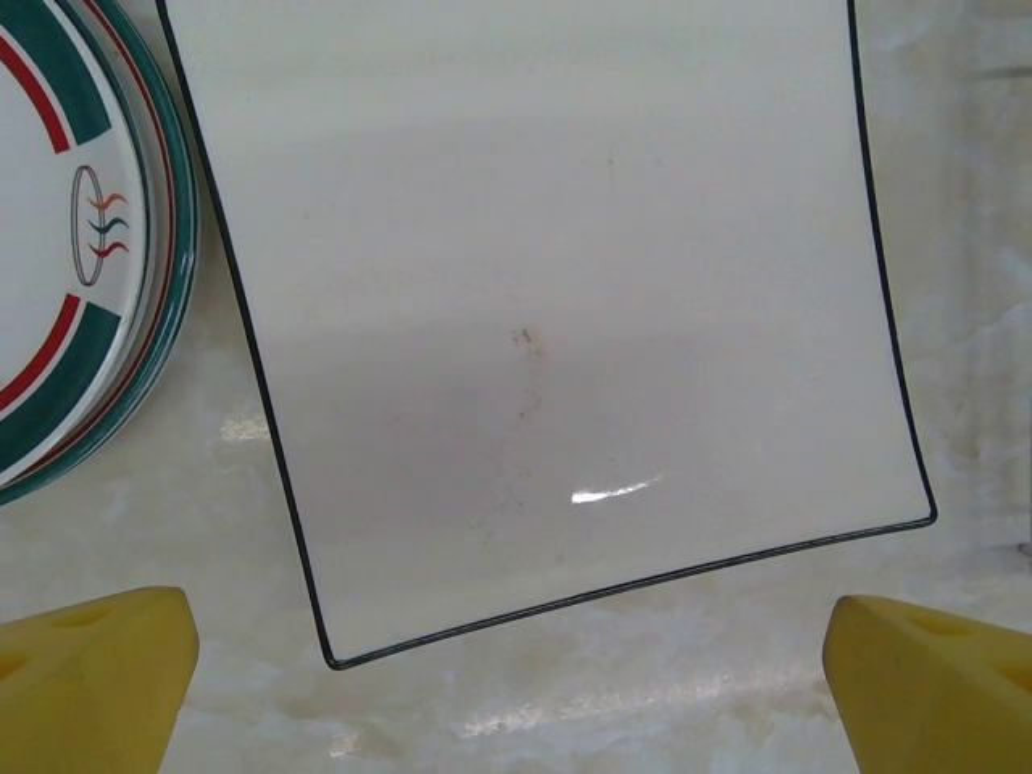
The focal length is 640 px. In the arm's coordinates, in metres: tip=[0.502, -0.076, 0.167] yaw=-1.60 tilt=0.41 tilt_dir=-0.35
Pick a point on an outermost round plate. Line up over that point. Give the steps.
Outermost round plate: pixel (73, 213)
Going straight down, the gripper lands at: (457, 457)
Offset right in the image ~ -0.115 m
Offset up in the image ~ 0.081 m
Image right, in the arm's axes = (cos(yaw), sin(yaw)) = (cos(-1.60), sin(-1.60)) = (-0.029, -1.000)
Image up, in the arm's axes = (-sin(yaw), cos(yaw)) = (1.000, -0.029)
Move = offset right * image right + offset up * image up = -0.115 * (-0.029, -1.000) + 0.081 * (1.000, -0.029) = (0.084, 0.113) m
Target = tip + move = (0.502, -0.076) + (0.084, 0.113) = (0.586, 0.037) m
Length of the move = sqrt(0.084**2 + 0.113**2) = 0.141 m
Lined up to begin with (within 0.02 m)? 0.141 >= 0.02, so no
